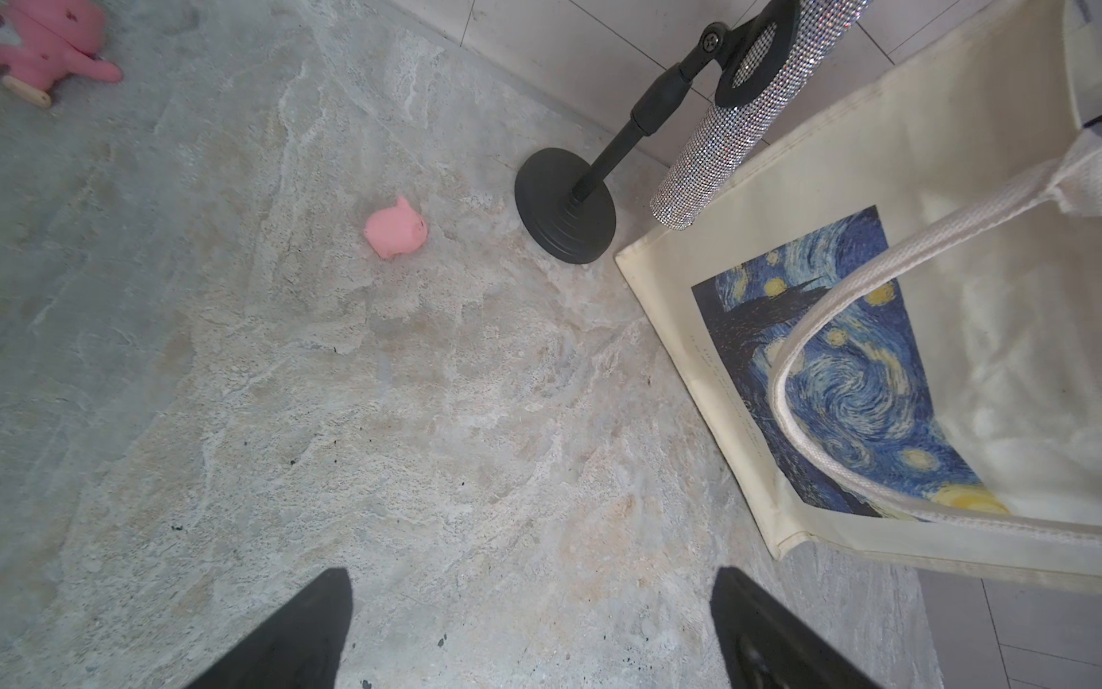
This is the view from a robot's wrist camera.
The black round stand near (571, 228) from the canvas bag near (947, 381), distance? approximately 28.2 cm
Edge to edge, how wide is the pink toy near (396, 233)? approximately 4.0 cm
What is the distance between the camera and the black round stand near (571, 228)? approximately 36.7 cm
The pink toy near (396, 233) — depth? approximately 27.5 cm
